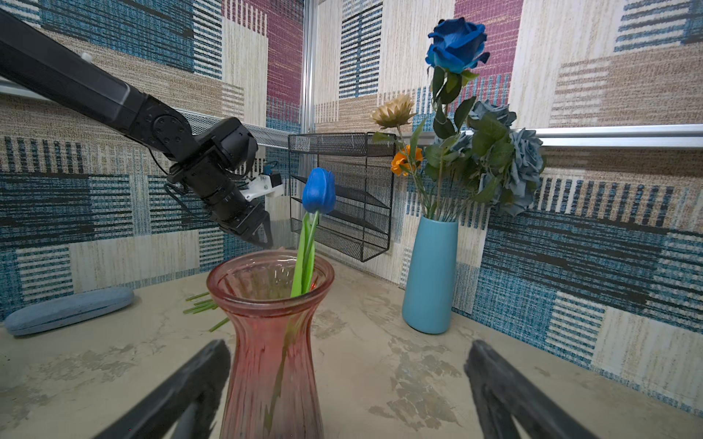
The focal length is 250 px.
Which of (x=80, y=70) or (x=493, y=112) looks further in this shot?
(x=493, y=112)

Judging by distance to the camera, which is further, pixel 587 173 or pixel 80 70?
pixel 587 173

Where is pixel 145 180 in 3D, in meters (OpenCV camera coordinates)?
(-0.509, -0.085, 0.623)

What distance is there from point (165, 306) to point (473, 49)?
2.225 ft

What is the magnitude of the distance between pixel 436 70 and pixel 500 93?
33.8cm

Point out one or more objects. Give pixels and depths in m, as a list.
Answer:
- vase (270, 342): 0.180 m

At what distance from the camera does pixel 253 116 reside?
2.589 feet

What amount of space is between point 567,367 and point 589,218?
10.07 inches

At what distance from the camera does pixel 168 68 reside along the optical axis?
0.614m

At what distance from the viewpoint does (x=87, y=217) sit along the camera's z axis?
21.91 inches

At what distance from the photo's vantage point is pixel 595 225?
449 mm

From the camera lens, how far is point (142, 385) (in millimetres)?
343

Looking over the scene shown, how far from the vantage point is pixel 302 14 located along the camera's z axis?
33.58 inches

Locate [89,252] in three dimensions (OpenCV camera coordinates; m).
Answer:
(-0.597, 0.079, 0.570)

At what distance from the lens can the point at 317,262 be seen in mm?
230

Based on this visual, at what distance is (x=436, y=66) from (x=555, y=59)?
1.165ft

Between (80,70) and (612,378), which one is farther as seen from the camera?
(612,378)

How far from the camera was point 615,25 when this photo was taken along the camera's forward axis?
1.319 ft
